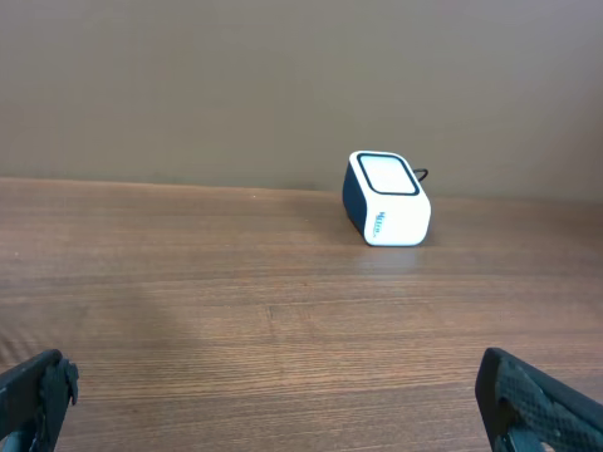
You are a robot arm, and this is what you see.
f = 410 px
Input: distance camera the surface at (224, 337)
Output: 35.0 centimeters
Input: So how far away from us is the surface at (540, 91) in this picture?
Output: 68.9 centimeters
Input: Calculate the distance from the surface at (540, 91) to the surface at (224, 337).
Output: 65.3 centimeters
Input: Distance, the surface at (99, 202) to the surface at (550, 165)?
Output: 76.6 centimeters
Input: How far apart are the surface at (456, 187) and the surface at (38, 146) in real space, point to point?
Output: 67.7 centimeters
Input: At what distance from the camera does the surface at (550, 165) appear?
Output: 76.9 centimeters
